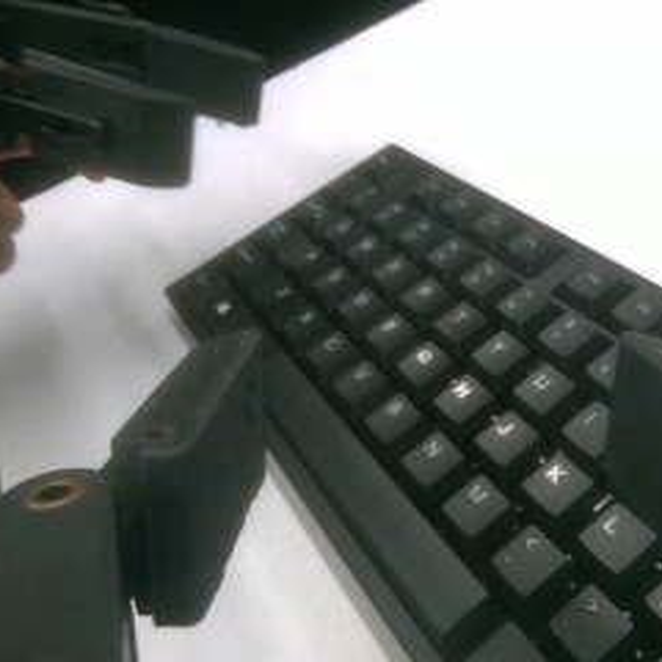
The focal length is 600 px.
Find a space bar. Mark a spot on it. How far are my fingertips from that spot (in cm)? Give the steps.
Where the fingertips would meet: at (429, 366), depth: about 11.2 cm
Space bar: at (437, 588), depth: about 14.4 cm
Forward = object depth - fingertip depth = 14.4 - 11.2 = 3.2 cm
Right of the fingertips: about 0.4 cm
Down from the fingertips: about 5.6 cm
Distance = sqrt(forward^2 + right^2 + down^2) = sqrt(3.2^2 + 0.4^2 + 5.6^2) = 6.5 cm
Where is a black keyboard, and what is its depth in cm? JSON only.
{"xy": [450, 318], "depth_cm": 19.8}
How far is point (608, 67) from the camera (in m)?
0.327
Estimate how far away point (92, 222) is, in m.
0.342
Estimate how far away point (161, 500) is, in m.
0.064
